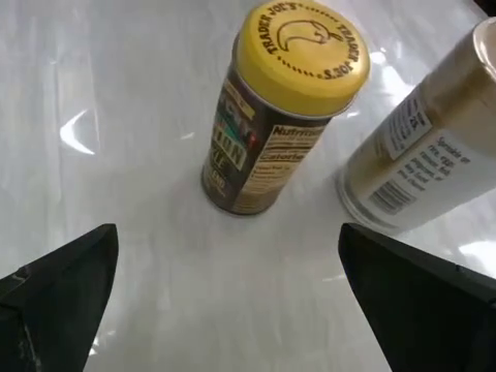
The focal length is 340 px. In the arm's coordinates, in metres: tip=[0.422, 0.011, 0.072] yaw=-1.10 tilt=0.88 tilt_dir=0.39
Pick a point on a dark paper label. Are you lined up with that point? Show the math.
Dark paper label: at (253, 160)
Where the gripper would land, going straight down: (210, 294)
Error right in the picture ≈ 0.011 m
Error up in the picture ≈ 0.042 m
Picture right, in the arm's axes = (cos(yaw), sin(yaw)) = (cos(-1.10), sin(-1.10)) = (0.454, -0.891)
Picture up, in the arm's axes = (-sin(yaw), cos(yaw)) = (0.891, 0.454)
Move = error right × picture right + error up × picture up = 0.011 × (0.454, -0.891) + 0.042 × (0.891, 0.454) = (0.042, 0.009) m
New position = tip + move = (0.422, 0.011) + (0.042, 0.009) = (0.464, 0.020) m
Distance to move = √(0.042² + 0.009²) = 0.043 m
Lined up (within 0.02 m)? 0.043 ≥ 0.02, so no
